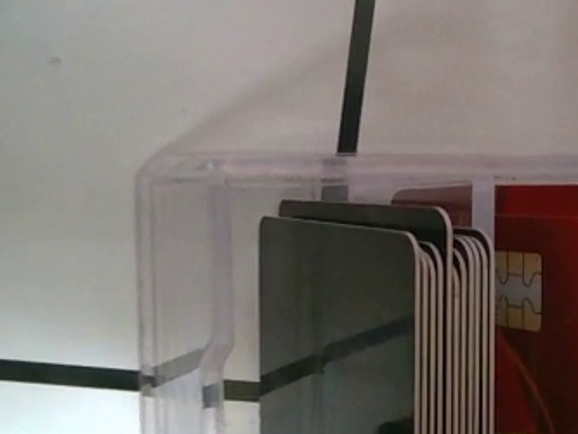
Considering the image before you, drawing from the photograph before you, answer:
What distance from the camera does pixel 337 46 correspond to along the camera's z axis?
13.2 centimetres

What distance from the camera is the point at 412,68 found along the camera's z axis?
132mm

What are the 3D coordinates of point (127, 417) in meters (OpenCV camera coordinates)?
(-0.030, 0.038, 0.135)

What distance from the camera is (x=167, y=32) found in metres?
0.13

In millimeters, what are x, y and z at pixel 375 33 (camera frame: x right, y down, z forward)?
(17, -35, 132)

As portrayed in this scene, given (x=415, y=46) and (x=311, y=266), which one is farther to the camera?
(x=415, y=46)

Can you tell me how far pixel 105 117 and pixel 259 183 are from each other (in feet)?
0.10

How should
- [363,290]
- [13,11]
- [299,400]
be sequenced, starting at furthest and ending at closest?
[13,11] > [299,400] > [363,290]

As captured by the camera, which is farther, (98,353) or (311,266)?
(98,353)

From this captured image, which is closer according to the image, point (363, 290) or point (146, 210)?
point (363, 290)

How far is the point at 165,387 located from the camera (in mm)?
135

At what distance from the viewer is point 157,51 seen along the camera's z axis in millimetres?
132

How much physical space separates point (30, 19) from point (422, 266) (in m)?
0.09

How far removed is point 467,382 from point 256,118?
0.234 ft

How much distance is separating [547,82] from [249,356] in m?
0.08

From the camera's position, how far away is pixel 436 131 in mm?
133

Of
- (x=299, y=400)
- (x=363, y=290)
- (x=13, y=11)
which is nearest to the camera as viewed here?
(x=363, y=290)

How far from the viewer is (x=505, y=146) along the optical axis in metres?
0.13

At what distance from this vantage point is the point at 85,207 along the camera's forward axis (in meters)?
0.13

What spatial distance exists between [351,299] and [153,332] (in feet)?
0.18

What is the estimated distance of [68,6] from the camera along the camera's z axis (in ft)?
0.43

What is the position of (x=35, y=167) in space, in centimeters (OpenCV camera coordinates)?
(-4.6, -0.9, 13.3)
